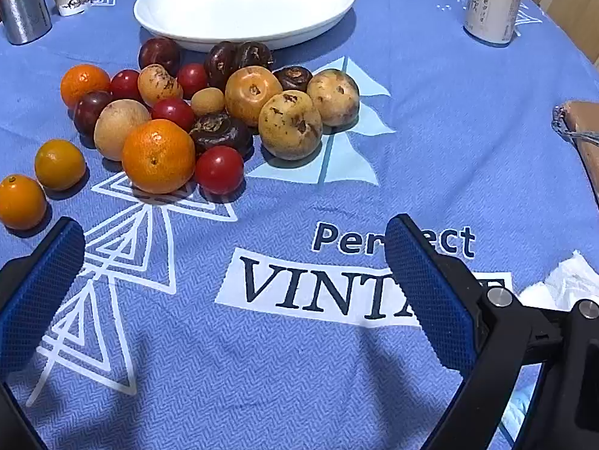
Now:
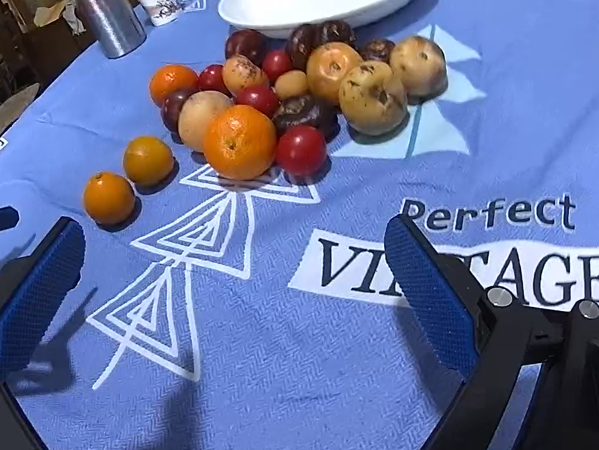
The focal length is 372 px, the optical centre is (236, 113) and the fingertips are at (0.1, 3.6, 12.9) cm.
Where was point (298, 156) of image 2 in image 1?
[218, 175]
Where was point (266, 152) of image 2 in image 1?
[186, 168]
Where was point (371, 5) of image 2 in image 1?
[291, 31]
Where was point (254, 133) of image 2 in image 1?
[176, 150]
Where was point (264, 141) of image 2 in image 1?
[185, 157]
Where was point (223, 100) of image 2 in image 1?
[141, 111]
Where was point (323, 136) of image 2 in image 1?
[241, 157]
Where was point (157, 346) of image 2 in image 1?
[88, 361]
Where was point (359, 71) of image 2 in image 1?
[282, 100]
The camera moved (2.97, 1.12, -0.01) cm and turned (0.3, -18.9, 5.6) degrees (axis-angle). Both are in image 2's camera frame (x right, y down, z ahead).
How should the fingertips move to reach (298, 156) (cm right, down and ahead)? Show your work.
Match in image 1: (218, 175)
Lens distortion: small
With the camera's turn undone = (218, 175) rotated by (-0.3, 18.9, -5.6) degrees = (350, 175)
Shift in x = 350 − 298 = 52 px
Pixels from centre = 350 − 236 = 114 px
Depth = (focal length × move right − pixels from centre × move ahead) / shift = (372 × 2.97 − 114 × (-0.01)) / 52 = (1104.84 − (-1.14)) / 52 = 1105.98 / 52 = 21.3 cm
Right of the camera = (x − centre x) × depth / focal length = (298 − 236) × 21.3 / 372 = 3.6 cm
Down from the camera = (y − centre y) × depth / focal length = (156 − 113) × 21.3 / 372 = 2.5 cm
From the fingertips = (right, down, depth) − fingertips = (3.6, 2.5, 21.3) − (0.1, 3.6, 12.9) = (3.5, -1.1, 8.4) cm
Would the fingertips close on that exact spot? no
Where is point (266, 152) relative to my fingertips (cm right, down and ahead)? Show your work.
Match in image 1: (186, 168)
Lens distortion: small
With the camera's turn undone = (186, 168) rotated by (-0.3, 18.9, -5.6) degrees = (316, 169)
Shift in x = 316 − 266 = 50 px
Pixels from centre = 316 − 236 = 80 px
Depth = (focal length × move right − pixels from centre × move ahead) / shift = (372 × 2.97 − 80 × (-0.01)) / 50 = (1104.84 − (-0.8)) / 50 = 1105.64 / 50 = 22.1 cm
Right of the camera = (x − centre x) × depth / focal length = (266 − 236) × 22.1 / 372 = 1.8 cm
Down from the camera = (y − centre y) × depth / focal length = (152 − 113) × 22.1 / 372 = 2.3 cm
From the fingertips = (right, down, depth) − fingertips = (1.8, 2.3, 22.1) − (0.1, 3.6, 12.9) = (1.7, -1.3, 9.2) cm
Would the fingertips close on that exact spot? no
